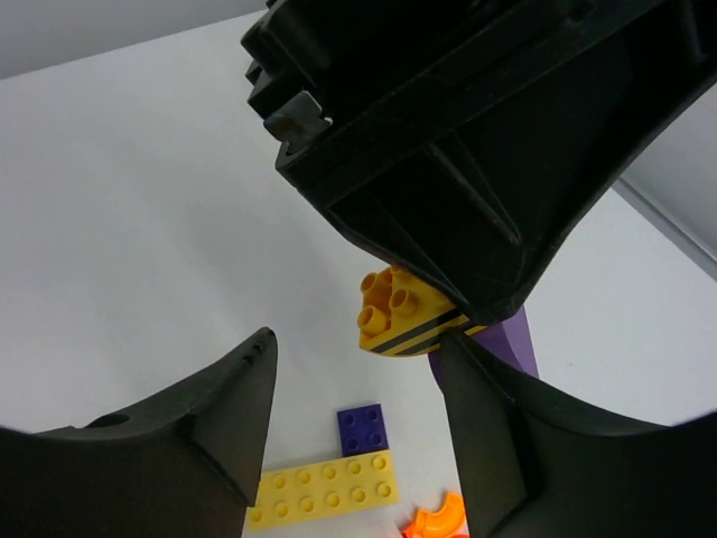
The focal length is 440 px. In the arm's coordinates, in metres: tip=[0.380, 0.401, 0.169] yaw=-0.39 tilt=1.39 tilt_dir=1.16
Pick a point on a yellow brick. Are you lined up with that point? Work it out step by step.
Yellow brick: at (342, 487)
Going straight down, the gripper lands at: (358, 341)
Error right in the picture ≈ 0.007 m (as if seen from straight overhead; perspective puts the point's pixel left of the landing spot)
Error up in the picture ≈ -0.028 m
Picture right, in the arm's axes = (cos(yaw), sin(yaw)) = (cos(-0.39), sin(-0.39)) = (0.925, -0.380)
Picture up, in the arm's axes = (-sin(yaw), cos(yaw)) = (0.380, 0.925)
Move = error right * picture right + error up * picture up = 0.007 * (0.925, -0.380) + (-0.028) * (0.380, 0.925) = (-0.004, -0.029) m
Target = tip + move = (0.380, 0.401) + (-0.004, -0.029) = (0.376, 0.372) m
Distance to move = sqrt((-0.004)^2 + (-0.029)^2) = 0.029 m
Lined up (within 0.02 m)? 0.029 >= 0.02, so no
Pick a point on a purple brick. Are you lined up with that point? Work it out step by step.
Purple brick: at (362, 428)
Going straight down, the gripper lands at: (358, 341)
Error right in the picture ≈ 0.021 m
Error up in the picture ≈ 0.007 m (as if seen from straight overhead; perspective puts the point's pixel below the landing spot)
Picture right, in the arm's axes = (cos(yaw), sin(yaw)) = (cos(-0.39), sin(-0.39)) = (0.925, -0.380)
Picture up, in the arm's axes = (-sin(yaw), cos(yaw)) = (0.380, 0.925)
Move = error right * picture right + error up * picture up = 0.021 * (0.925, -0.380) + 0.007 * (0.380, 0.925) = (0.022, -0.002) m
Target = tip + move = (0.380, 0.401) + (0.022, -0.002) = (0.402, 0.399) m
Distance to move = sqrt(0.022^2 + (-0.002)^2) = 0.022 m
Lined up (within 0.02 m)? 0.022 >= 0.02, so no
